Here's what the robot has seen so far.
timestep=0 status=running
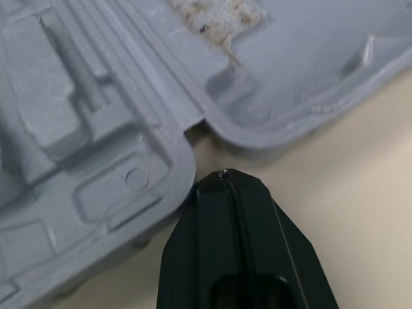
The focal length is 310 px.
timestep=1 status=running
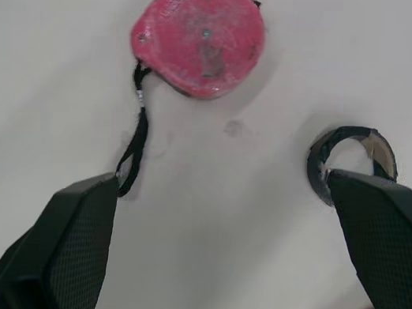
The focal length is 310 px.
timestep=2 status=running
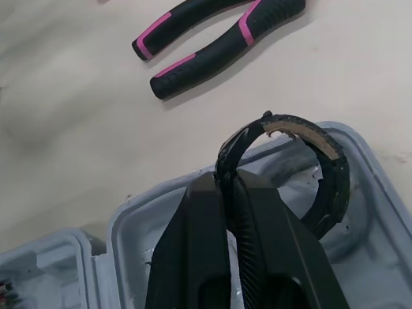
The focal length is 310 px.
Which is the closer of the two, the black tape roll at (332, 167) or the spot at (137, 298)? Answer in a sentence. Pretty sure it's the black tape roll at (332, 167).
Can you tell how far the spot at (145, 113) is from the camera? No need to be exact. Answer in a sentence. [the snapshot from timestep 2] That's 193 mm.
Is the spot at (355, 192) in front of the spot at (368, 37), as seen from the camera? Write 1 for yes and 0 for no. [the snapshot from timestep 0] 1
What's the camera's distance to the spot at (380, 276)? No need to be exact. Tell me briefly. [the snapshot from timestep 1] 76 mm from the camera.
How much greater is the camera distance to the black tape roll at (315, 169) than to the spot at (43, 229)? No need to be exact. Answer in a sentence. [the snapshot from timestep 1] My estimate is 95 mm.
